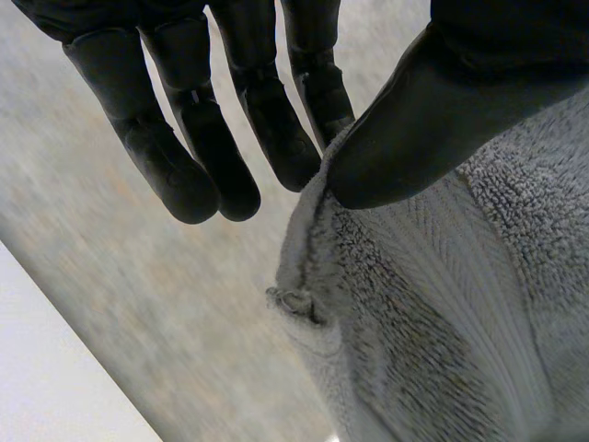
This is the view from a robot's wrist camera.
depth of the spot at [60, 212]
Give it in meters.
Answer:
~0.654 m
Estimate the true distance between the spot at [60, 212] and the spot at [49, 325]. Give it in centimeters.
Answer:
~20.0 cm
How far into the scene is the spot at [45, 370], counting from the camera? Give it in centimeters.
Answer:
~56.4 cm
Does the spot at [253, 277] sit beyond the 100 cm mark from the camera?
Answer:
no
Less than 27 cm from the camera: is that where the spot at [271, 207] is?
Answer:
no
